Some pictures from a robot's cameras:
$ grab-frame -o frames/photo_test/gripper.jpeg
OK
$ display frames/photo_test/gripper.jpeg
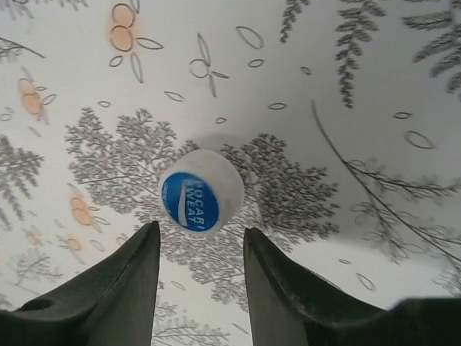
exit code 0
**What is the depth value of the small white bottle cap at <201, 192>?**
0.134 meters

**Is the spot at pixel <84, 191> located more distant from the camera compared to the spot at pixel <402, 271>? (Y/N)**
Y

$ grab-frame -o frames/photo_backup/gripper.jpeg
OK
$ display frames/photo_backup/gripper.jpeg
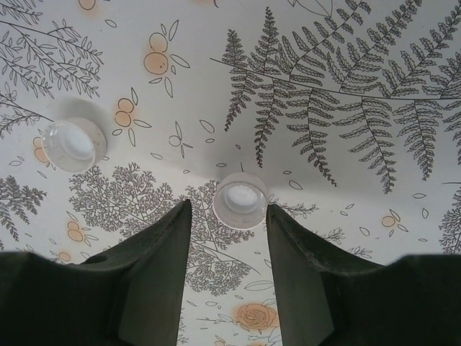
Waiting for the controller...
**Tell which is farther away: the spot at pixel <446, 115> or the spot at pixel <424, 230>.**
the spot at pixel <424, 230>

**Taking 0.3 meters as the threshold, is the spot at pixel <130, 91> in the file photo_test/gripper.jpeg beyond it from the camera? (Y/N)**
N

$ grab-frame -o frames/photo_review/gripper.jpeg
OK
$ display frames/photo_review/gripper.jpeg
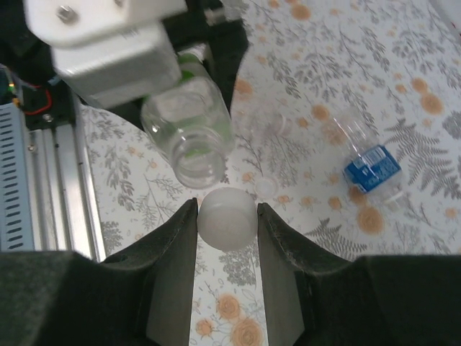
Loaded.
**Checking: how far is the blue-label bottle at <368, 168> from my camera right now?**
0.384 meters

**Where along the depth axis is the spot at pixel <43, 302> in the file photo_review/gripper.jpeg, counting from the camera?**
0.031 meters

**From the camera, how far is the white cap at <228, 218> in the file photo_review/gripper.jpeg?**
0.138 meters

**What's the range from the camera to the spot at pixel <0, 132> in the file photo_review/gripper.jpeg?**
0.429 meters

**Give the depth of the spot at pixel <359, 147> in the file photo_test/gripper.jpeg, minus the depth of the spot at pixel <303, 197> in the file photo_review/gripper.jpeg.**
-0.296 meters

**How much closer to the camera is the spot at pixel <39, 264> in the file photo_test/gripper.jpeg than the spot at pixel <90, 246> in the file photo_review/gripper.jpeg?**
0.150 meters

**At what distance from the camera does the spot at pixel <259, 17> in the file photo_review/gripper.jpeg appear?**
0.536 meters

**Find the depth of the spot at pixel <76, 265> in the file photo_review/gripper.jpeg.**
0.037 meters

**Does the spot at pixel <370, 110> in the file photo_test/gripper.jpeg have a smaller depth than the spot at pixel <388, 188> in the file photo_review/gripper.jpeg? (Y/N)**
Y

